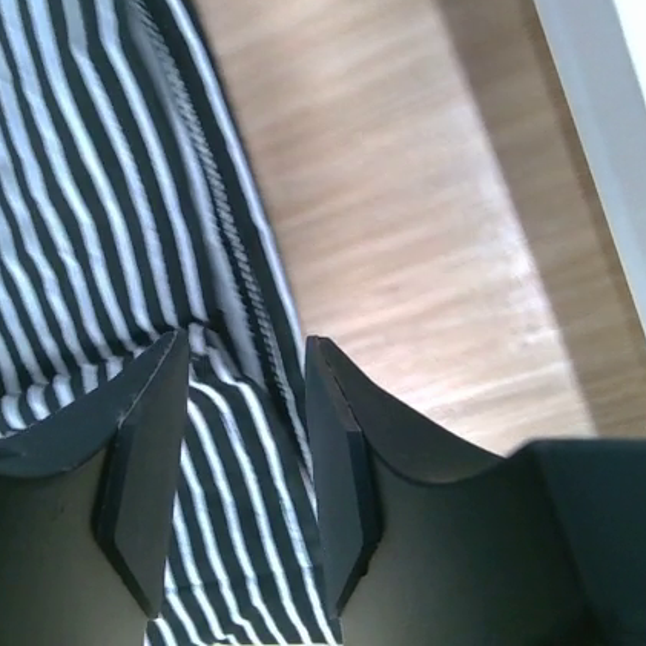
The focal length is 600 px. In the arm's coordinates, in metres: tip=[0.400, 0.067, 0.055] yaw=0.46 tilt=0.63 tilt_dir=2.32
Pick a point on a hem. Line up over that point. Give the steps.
Hem: at (229, 324)
Going straight down, the gripper lands at: (271, 300)
Offset right in the picture ≈ -0.013 m
Offset up in the picture ≈ -0.009 m
Picture right, in the arm's axes = (cos(yaw), sin(yaw)) = (cos(0.46), sin(0.46)) = (0.896, 0.444)
Picture up, in the arm's axes = (-sin(yaw), cos(yaw)) = (-0.444, 0.896)
Move = offset right · picture right + offset up · picture up = -0.013 · (0.896, 0.444) + (-0.009) · (-0.444, 0.896) = (-0.008, -0.014) m
Target = tip + move = (0.400, 0.067) + (-0.008, -0.014) = (0.392, 0.053) m
Distance to move = √((-0.008)² + (-0.014)²) = 0.016 m
Lined up before the move (within 0.02 m)? 0.016 < 0.02, so yes
